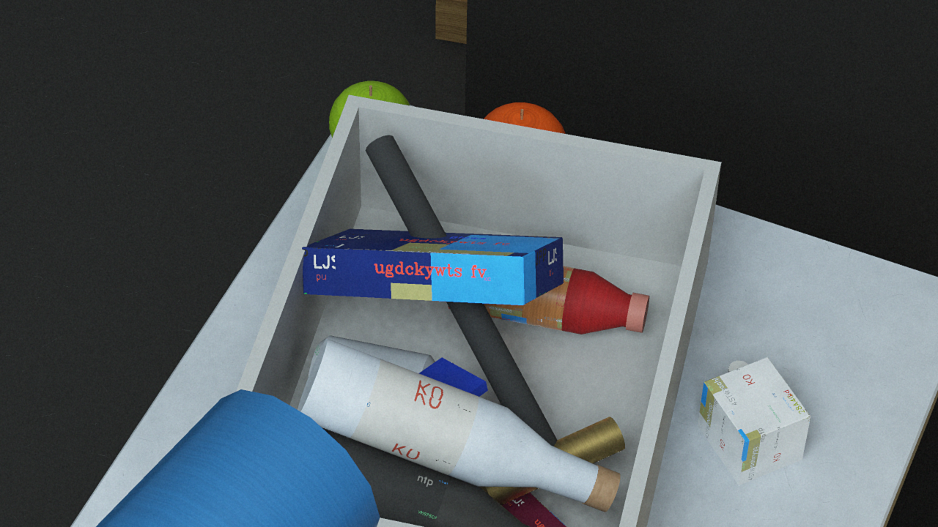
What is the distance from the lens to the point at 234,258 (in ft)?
10.62

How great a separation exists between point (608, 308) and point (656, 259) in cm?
10.0

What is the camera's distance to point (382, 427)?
5.655ft

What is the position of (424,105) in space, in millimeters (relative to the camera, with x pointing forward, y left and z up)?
(3425, 61, 219)

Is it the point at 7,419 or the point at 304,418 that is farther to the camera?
the point at 7,419

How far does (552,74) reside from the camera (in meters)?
2.41

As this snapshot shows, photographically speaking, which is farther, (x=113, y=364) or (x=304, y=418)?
(x=113, y=364)

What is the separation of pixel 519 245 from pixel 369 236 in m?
0.13

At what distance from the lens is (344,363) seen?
1.72 metres

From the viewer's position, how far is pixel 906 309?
1.98 meters

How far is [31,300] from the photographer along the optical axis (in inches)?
125.39

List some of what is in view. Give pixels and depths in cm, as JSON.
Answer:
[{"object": "bottle", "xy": [443, 427], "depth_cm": 172.6}]

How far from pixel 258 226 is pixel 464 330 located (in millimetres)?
1446

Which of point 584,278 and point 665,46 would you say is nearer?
point 584,278

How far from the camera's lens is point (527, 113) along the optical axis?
202.1 cm

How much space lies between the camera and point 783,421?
72.36 inches

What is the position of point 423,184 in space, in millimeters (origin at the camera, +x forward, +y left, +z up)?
(2006, 37, 65)

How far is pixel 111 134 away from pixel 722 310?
5.172 feet
